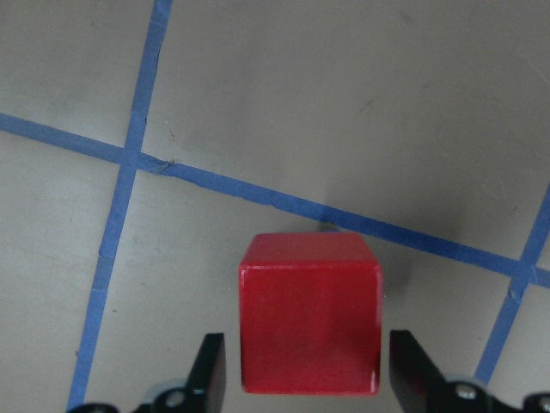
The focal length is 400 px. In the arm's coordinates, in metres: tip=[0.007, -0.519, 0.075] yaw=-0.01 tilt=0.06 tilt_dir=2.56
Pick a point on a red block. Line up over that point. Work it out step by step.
Red block: pixel (310, 287)
Spot straight below the gripper: (306, 350)
Error right in the picture: about 0.002 m
Error up in the picture: about 0.034 m
Picture right, in the arm's axes = (cos(yaw), sin(yaw)) = (cos(-0.01), sin(-0.01)) = (1.000, -0.010)
Picture up, in the arm's axes = (-sin(yaw), cos(yaw)) = (0.010, 1.000)
Move = error right * picture right + error up * picture up = 0.002 * (1.000, -0.010) + 0.034 * (0.010, 1.000) = (0.002, 0.034) m
Goal = tip + move = (0.007, -0.519) + (0.002, 0.034) = (0.009, -0.485) m
Length of the move = sqrt(0.002^2 + 0.034^2) = 0.034 m
Lined up to begin with (within 0.02 m)? 0.034 >= 0.02, so no
